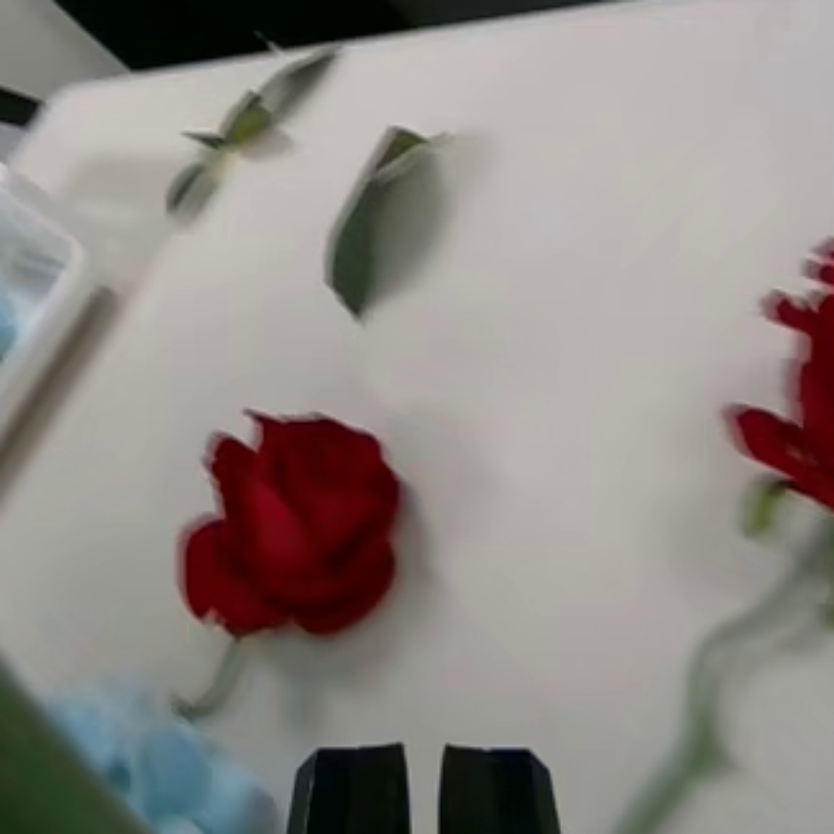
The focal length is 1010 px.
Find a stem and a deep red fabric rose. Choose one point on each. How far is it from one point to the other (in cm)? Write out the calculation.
Stem: pixel (699, 750), depth ~ 28.3 cm
Deep red fabric rose: pixel (308, 523), depth ~ 36.6 cm
Offset in the image plane ~ 12.7 cm
Depth offset = 36.6 - 28.3 = 8.3 cm
Straight-line distance = sqrt(offset in the image plane**2 + depth offset**2) = sqrt(12.7**2 + 8.3**2) = 15.2 cm
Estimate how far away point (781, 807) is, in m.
0.261
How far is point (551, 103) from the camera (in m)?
0.498
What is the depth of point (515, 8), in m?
2.034
